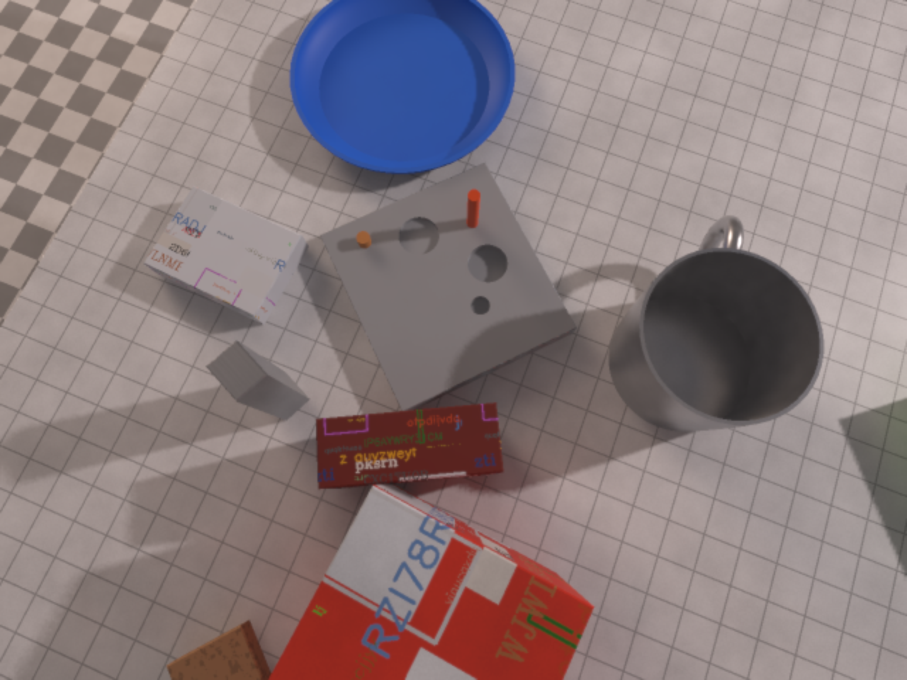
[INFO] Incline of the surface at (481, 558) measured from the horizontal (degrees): 0 deg
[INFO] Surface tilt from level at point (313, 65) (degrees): 35 deg
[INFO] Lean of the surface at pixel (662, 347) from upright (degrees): 90 deg
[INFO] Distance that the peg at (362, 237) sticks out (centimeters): 0.8 centimeters
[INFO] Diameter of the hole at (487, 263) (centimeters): 2.5 centimeters
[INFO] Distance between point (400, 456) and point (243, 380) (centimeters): 8.2 centimeters
